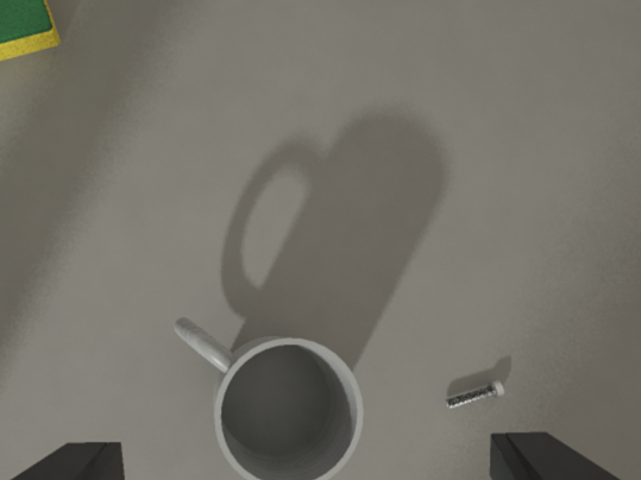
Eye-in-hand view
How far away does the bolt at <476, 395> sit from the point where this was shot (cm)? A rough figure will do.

roughly 40 cm

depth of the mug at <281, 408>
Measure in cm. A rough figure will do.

roughly 38 cm

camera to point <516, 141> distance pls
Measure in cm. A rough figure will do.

roughly 44 cm

